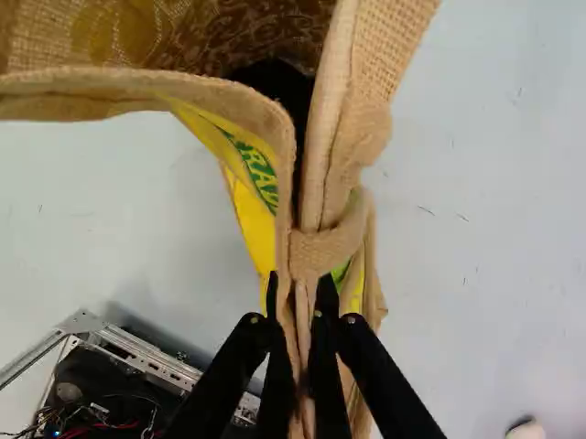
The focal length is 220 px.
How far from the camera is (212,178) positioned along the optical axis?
42.8cm

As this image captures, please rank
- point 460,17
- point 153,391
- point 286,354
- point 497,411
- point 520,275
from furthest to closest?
1. point 497,411
2. point 520,275
3. point 153,391
4. point 460,17
5. point 286,354

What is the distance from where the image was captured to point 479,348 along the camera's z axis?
56.7 centimetres

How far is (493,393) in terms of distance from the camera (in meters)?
0.616

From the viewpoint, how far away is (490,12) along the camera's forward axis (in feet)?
1.189

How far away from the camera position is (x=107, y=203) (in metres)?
0.434

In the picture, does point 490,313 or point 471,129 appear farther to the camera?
point 490,313

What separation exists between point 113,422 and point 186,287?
0.271 m

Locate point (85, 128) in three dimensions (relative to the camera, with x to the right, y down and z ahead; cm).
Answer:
(-40.2, -18.7, 39.4)

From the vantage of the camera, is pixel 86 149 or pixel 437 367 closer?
pixel 86 149

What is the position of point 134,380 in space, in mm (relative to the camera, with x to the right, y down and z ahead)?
(-338, 305, 431)

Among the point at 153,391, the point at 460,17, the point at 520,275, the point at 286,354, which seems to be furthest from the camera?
the point at 520,275

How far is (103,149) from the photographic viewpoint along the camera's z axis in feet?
1.330

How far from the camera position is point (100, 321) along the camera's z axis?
44.5 cm

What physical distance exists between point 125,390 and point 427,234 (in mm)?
691

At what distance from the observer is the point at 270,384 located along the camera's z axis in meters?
0.092

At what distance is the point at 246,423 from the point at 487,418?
72.9cm

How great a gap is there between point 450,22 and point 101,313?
36.60 inches

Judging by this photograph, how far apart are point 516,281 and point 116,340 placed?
2.985 ft

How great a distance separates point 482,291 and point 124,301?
2.762ft

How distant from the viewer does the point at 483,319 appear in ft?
1.779

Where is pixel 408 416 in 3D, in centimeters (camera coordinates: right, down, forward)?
(4.0, 7.1, 8.1)

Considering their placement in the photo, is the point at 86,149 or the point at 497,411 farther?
the point at 497,411
